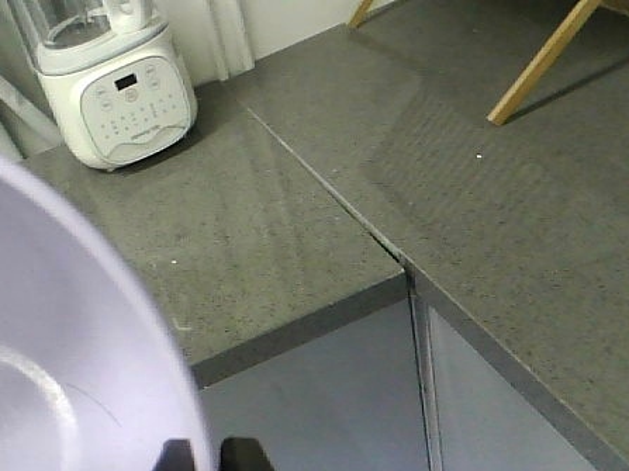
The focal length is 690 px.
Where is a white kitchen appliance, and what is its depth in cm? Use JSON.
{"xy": [109, 66], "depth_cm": 92.6}
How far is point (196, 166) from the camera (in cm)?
98.6
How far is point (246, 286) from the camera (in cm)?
75.4
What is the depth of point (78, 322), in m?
0.154
